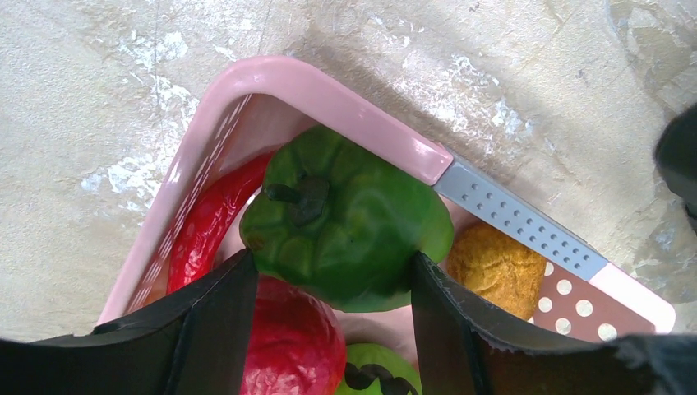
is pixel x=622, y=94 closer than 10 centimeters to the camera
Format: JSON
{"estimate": false}
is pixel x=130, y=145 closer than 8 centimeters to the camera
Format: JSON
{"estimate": false}
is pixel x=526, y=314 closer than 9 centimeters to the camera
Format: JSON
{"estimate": false}
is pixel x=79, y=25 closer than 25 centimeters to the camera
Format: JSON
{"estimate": true}
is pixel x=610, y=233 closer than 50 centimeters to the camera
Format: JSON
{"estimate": true}
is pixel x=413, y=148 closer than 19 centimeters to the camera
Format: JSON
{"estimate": true}
